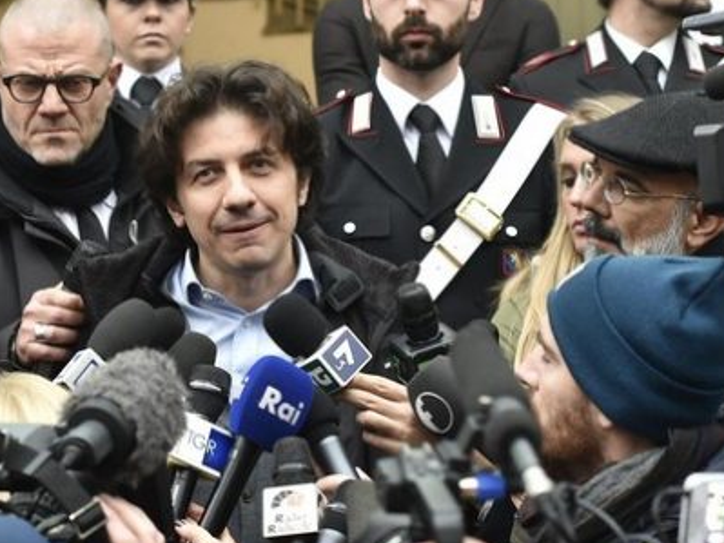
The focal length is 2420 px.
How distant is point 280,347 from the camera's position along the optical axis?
15.6ft

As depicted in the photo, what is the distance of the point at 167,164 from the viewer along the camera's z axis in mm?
5271

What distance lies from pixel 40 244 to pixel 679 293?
2320 mm

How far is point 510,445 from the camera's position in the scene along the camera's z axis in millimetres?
2789

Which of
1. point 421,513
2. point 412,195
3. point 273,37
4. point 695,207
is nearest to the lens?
point 421,513

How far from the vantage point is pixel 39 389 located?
4096mm

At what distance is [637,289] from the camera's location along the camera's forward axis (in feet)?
13.0

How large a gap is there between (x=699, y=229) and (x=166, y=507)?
1.69 metres

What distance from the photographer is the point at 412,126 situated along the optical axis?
21.2 feet

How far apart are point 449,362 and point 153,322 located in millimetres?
1117

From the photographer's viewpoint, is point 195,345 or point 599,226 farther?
point 599,226

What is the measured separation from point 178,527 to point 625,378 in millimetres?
776

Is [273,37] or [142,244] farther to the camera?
[273,37]

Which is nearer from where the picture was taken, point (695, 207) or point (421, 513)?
point (421, 513)

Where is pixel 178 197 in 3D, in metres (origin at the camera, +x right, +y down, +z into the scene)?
(-0.40, -0.16, 5.28)

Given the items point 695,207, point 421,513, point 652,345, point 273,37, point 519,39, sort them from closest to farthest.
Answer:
1. point 421,513
2. point 652,345
3. point 695,207
4. point 519,39
5. point 273,37

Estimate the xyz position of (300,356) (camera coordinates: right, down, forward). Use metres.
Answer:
(-0.12, 0.17, 4.69)

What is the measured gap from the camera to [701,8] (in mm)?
6857

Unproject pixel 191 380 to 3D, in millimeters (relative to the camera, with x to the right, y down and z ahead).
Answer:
(-294, 187, 4160)

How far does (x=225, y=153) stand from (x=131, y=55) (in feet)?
7.90

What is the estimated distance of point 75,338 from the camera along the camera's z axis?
16.9 feet

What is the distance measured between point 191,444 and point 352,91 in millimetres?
2794

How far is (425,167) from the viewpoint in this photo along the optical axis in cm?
637
